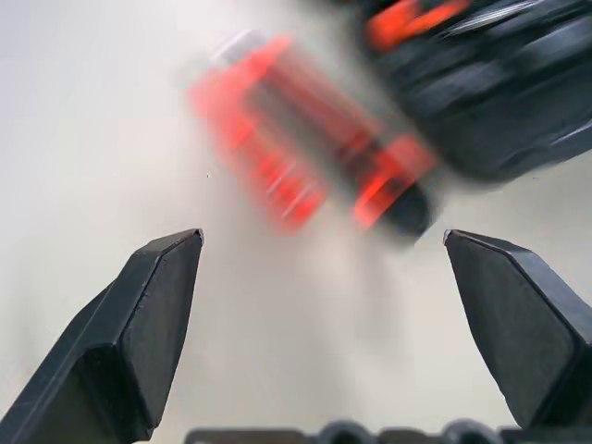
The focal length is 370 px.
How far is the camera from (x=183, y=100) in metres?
0.197

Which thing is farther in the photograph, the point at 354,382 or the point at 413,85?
the point at 413,85

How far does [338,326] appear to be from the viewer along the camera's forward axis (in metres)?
0.156

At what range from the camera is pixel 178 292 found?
82 millimetres

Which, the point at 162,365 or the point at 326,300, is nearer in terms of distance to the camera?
the point at 162,365

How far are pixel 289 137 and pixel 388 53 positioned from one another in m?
0.074

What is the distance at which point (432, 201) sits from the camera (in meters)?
0.173

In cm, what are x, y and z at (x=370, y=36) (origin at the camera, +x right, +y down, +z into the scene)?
(4.4, -10.8, 20.7)

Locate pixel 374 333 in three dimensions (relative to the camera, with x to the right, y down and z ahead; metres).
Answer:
(0.034, 0.046, 0.155)

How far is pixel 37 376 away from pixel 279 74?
18.3cm

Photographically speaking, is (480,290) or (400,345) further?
(400,345)

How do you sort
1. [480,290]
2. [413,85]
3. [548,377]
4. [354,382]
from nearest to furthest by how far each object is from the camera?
[548,377], [480,290], [354,382], [413,85]

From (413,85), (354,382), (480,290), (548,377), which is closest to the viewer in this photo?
(548,377)

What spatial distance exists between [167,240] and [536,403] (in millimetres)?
83

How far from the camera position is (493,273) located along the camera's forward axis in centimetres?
8.0

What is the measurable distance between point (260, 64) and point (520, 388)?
19.3cm

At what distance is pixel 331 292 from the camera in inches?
6.35

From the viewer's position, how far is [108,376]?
0.060 m

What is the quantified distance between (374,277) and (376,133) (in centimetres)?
6.9

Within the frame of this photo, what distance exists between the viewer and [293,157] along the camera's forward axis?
18.4 cm

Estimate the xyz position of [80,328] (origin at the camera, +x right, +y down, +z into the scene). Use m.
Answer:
(-0.036, 0.018, 0.061)

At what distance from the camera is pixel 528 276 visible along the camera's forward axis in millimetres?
69
